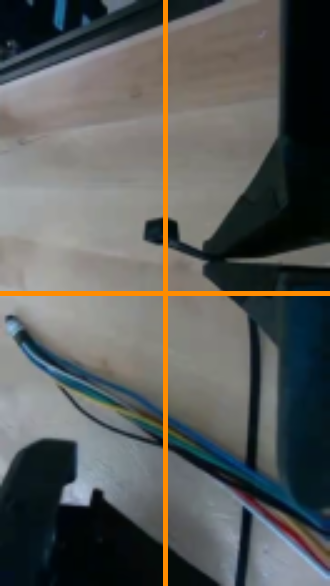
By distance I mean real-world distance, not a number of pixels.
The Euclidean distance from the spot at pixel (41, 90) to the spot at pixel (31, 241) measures 12 centimetres.
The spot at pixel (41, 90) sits 24 centimetres from the camera.
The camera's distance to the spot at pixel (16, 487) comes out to 10 centimetres.
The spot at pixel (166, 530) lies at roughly 17 centimetres from the camera.
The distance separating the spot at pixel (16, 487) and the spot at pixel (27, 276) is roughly 19 centimetres.
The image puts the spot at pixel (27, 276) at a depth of 25 centimetres.
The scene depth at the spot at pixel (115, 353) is 20 centimetres.
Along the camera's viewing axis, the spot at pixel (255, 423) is 14 centimetres out.
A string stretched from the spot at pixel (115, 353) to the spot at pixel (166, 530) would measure 11 centimetres.
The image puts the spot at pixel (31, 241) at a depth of 25 centimetres.
